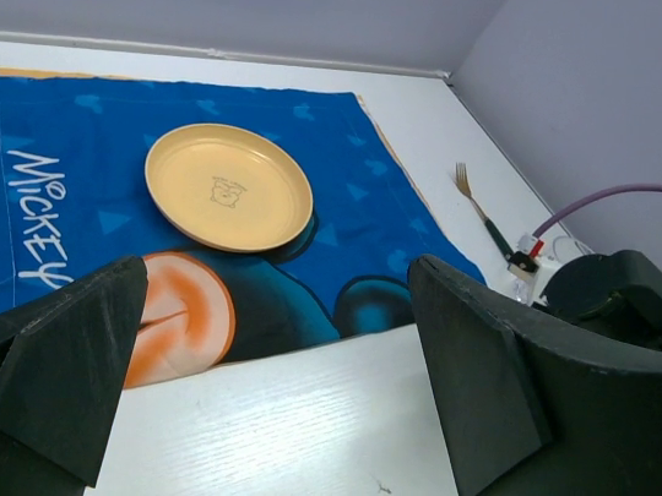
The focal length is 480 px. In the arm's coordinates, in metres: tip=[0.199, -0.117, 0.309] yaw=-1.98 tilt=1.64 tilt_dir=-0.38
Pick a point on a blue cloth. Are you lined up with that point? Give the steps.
Blue cloth: at (54, 202)
Spot straight below the gripper: (153, 489)
Error right in the picture ~ -0.148 m
Error up in the picture ~ 0.244 m
Picture right, in the arm's axes = (cos(yaw), sin(yaw)) = (cos(-1.98), sin(-1.98)) = (-0.398, -0.917)
Picture up, in the arm's axes = (-sin(yaw), cos(yaw)) = (0.917, -0.398)
Move = error right * picture right + error up * picture up = -0.148 * (-0.398, -0.917) + 0.244 * (0.917, -0.398) = (0.283, 0.039) m
Target = tip + move = (0.199, -0.117) + (0.283, 0.039) = (0.482, -0.078) m
Distance to move = sqrt(0.283**2 + 0.039**2) = 0.286 m
Lined up (within 0.02 m)? 0.286 >= 0.02, so no
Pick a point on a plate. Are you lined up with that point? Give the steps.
Plate: at (228, 189)
Spot straight below the gripper: (153, 489)
Error right in the picture ~ 0.025 m
Error up in the picture ~ 0.322 m
Picture right, in the arm's axes = (cos(yaw), sin(yaw)) = (cos(-1.98), sin(-1.98)) = (-0.398, -0.917)
Picture up, in the arm's axes = (-sin(yaw), cos(yaw)) = (0.917, -0.398)
Move = error right * picture right + error up * picture up = 0.025 * (-0.398, -0.917) + 0.322 * (0.917, -0.398) = (0.285, -0.151) m
Target = tip + move = (0.199, -0.117) + (0.285, -0.151) = (0.484, -0.268) m
Distance to move = sqrt(0.285**2 + (-0.151)**2) = 0.323 m
Lined up (within 0.02 m)? 0.323 >= 0.02, so no
